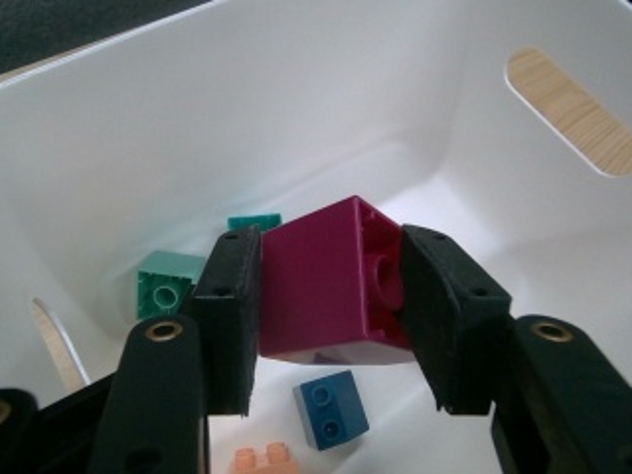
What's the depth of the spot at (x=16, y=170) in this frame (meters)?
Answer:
0.142
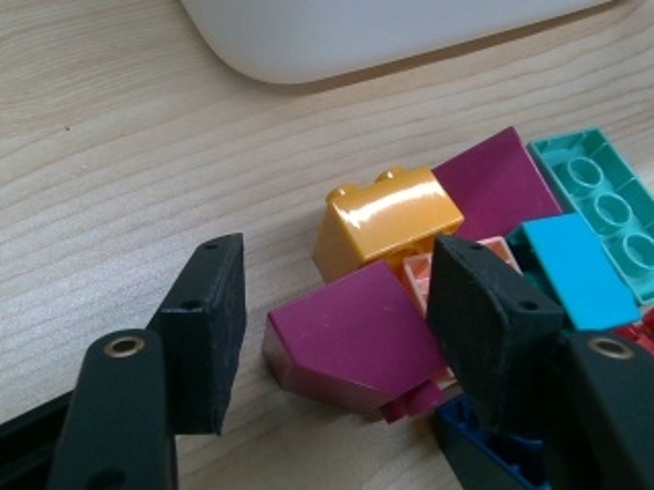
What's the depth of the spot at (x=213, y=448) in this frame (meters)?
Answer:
0.110
